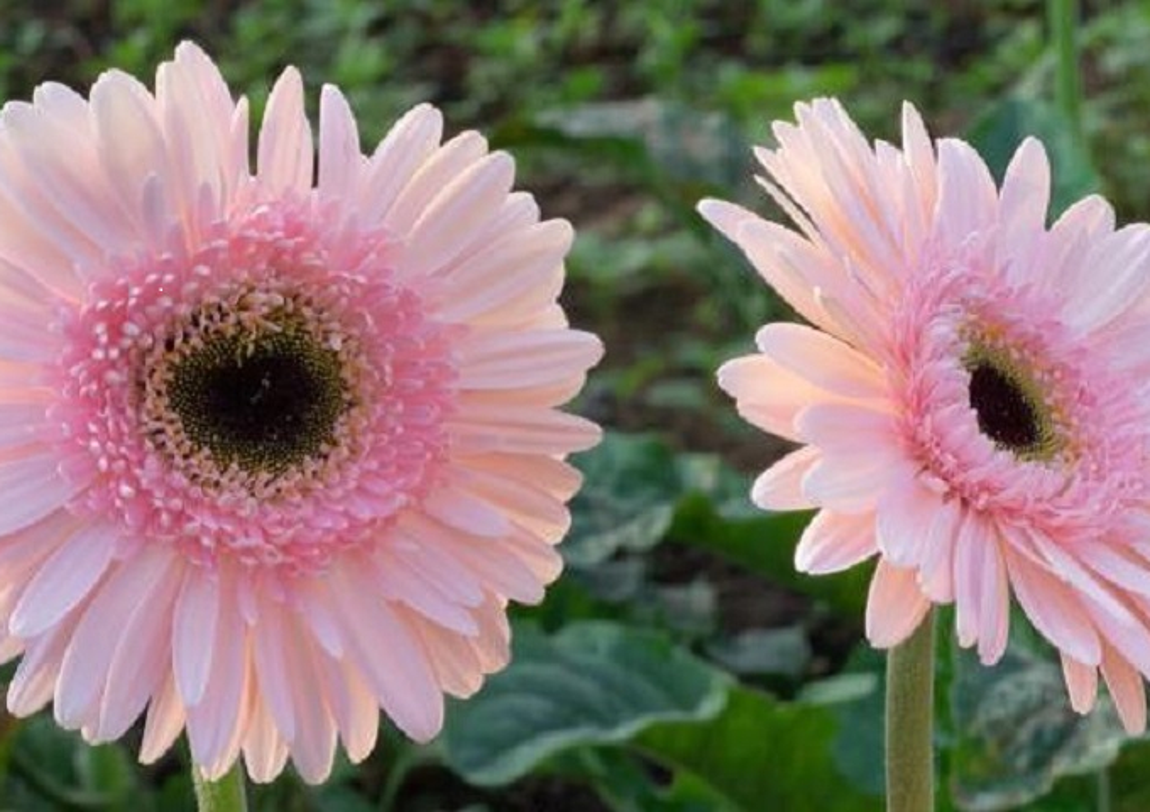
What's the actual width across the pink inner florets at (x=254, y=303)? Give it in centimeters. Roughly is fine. roughly 6 cm
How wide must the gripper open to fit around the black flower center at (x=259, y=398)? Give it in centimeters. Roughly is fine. About 3 cm across.
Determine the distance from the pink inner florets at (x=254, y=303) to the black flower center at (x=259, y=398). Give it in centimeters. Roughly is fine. 2 cm or so.
